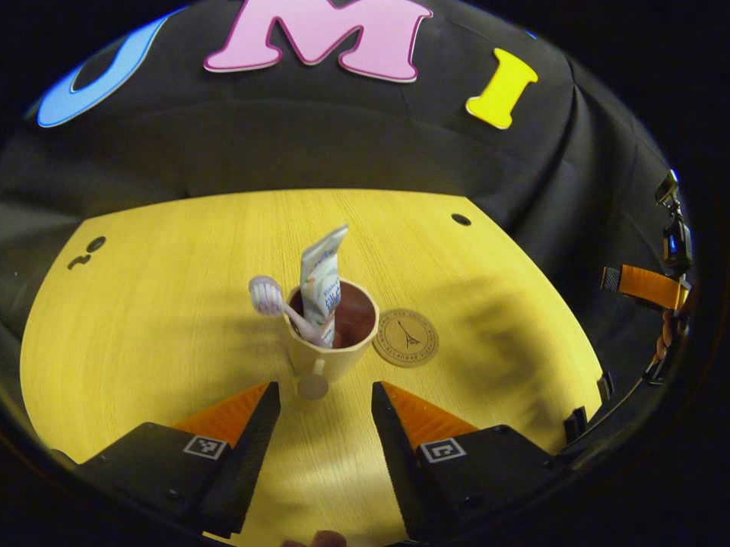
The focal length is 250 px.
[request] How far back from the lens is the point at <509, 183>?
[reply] Approximately 62.1 centimetres
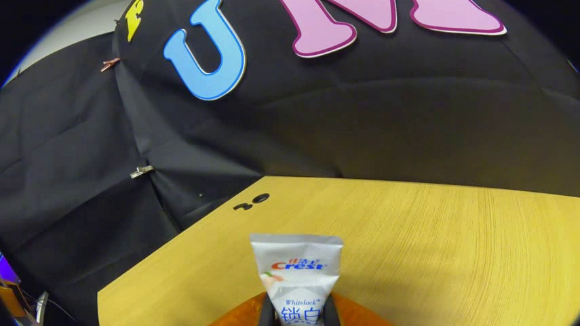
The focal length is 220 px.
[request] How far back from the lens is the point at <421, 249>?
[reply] Approximately 22.8 centimetres
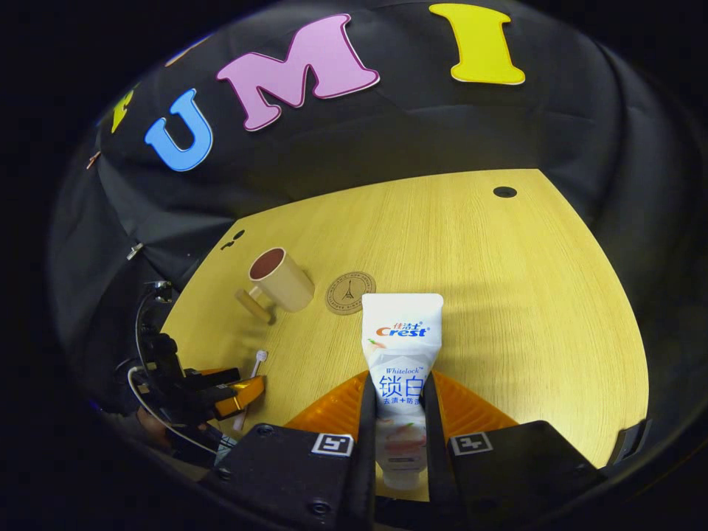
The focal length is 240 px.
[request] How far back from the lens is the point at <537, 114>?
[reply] Approximately 29.2 centimetres
